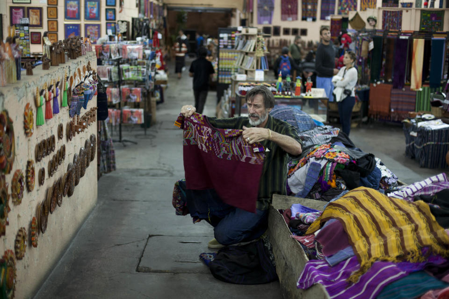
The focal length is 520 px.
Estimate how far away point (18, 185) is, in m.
3.365
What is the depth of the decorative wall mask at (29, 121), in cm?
352.5
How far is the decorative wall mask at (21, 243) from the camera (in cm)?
344.5
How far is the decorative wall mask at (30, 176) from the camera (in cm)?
361.9
